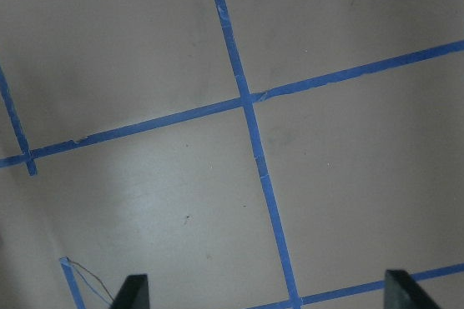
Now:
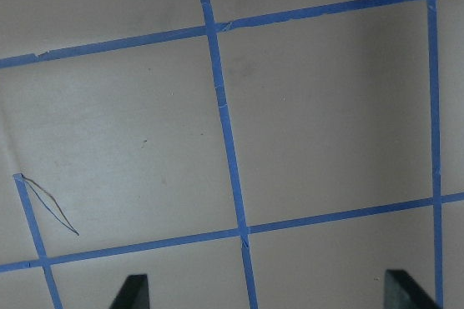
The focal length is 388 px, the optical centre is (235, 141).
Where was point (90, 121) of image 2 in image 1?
[131, 201]
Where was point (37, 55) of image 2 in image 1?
[75, 141]
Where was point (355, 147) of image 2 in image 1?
[410, 207]
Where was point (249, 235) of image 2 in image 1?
[303, 306]
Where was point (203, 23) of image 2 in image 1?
[238, 95]
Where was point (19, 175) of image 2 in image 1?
[65, 259]
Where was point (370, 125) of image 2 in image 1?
[424, 184]
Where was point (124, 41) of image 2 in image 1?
[160, 120]
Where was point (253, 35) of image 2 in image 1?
[290, 102]
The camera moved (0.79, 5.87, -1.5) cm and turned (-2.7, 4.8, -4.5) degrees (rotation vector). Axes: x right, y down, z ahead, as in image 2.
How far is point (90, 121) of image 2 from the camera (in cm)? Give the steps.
In image 1: (131, 201)
Lens distortion: small
With the camera's turn undone = (131, 201) rotated by (2.7, -4.8, 4.5) degrees = (92, 174)
Disparity in y = 174 - 121 = 53 px
Pixels from centre = 174 - 141 = 33 px
Depth = (focal length * move down - pixels from centre * move ahead) / disparity = (388 * 5.87 - 33 * (-1.5)) / 53 = (2277.56 - (-49.5)) / 53 = 2327.06 / 53 = 43.9 cm
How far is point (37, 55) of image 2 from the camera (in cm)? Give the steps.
In image 1: (75, 141)
Lens distortion: small
With the camera's turn undone = (75, 141) rotated by (2.7, -4.8, 4.5) degrees = (36, 108)
Disparity in y = 108 - 55 = 53 px
Pixels from centre = 108 - 141 = -33 px
Depth = (focal length * move down - pixels from centre * move ahead) / disparity = (388 * 5.87 - (-33) * (-1.5)) / 53 = (2277.56 - 49.5) / 53 = 2228.06 / 53 = 42.0 cm
